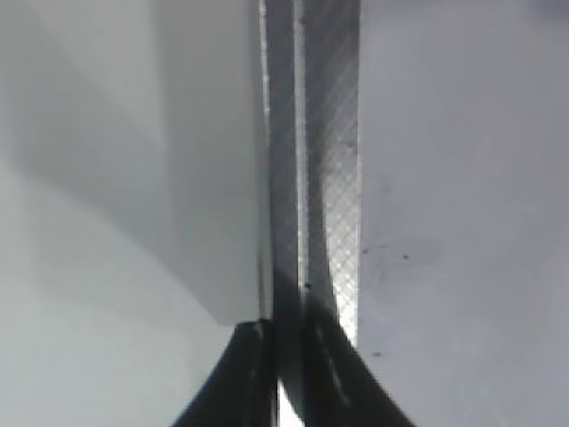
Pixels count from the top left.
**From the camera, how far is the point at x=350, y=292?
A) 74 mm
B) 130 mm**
B

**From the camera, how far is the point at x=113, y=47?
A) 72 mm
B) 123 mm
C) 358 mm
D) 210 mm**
B

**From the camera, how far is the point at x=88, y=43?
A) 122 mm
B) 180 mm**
A

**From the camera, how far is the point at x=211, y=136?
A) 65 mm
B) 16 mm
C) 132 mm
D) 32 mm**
C

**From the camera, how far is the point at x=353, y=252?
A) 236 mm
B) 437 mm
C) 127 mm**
C

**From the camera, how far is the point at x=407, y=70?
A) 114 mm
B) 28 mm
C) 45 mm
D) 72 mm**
A

